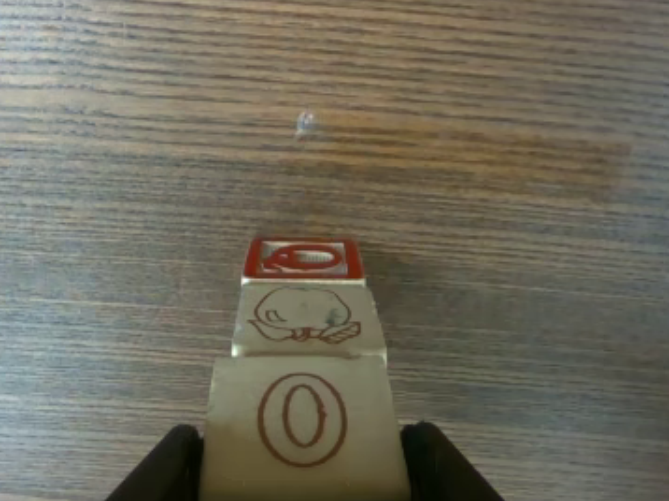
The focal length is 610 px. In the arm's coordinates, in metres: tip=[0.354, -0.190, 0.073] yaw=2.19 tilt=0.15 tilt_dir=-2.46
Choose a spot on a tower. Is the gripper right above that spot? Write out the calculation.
Tower: pixel (303, 320)
Where the gripper would land: (301, 456)
Offset right in the image ≈ 0.000 m
Offset up in the image ≈ 0.010 m
Image right, in the arm's axes = (cos(yaw), sin(yaw)) = (cos(2.19), sin(2.19)) = (-0.580, 0.814)
Image up, in the arm's axes = (-sin(yaw), cos(yaw)) = (-0.814, -0.580)
Move = offset right * image right + offset up * image up = 0.000 * (-0.580, 0.814) + 0.010 * (-0.814, -0.580) = (-0.008, -0.006) m
Target = tip + move = (0.354, -0.190) + (-0.008, -0.006) = (0.346, -0.196) m
Distance to move = sqrt((-0.008)^2 + (-0.006)^2) = 0.010 m
Lined up (within 0.02 m)? 0.010 < 0.02, so yes
